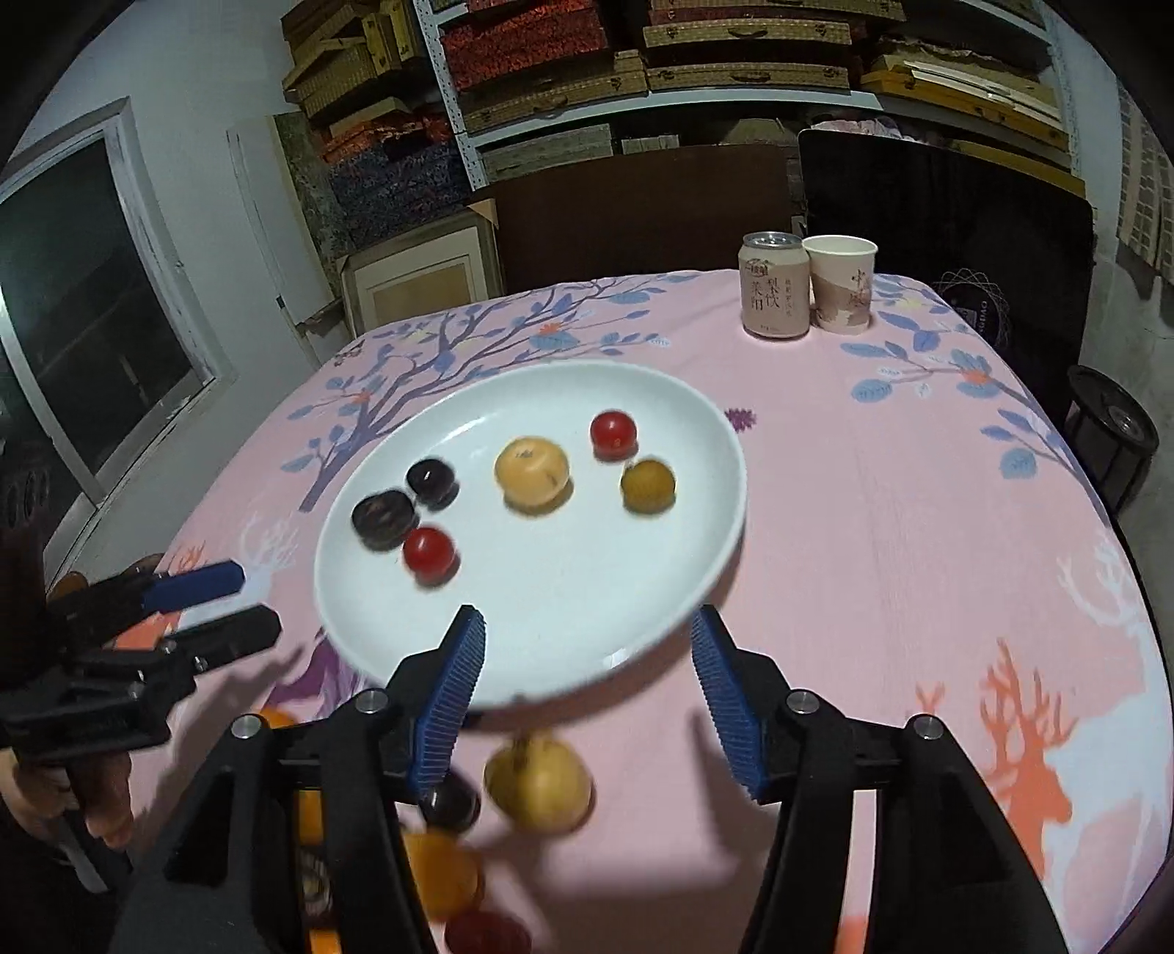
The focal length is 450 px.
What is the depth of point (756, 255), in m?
0.32
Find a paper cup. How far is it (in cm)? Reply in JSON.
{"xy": [841, 260], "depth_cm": 30.0}
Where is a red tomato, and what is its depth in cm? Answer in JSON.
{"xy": [613, 432], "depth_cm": 27.1}
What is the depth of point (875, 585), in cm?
18.7
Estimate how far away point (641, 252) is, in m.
1.12
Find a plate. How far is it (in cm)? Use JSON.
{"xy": [580, 588], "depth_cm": 22.3}
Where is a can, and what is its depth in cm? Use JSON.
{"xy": [772, 260], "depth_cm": 31.5}
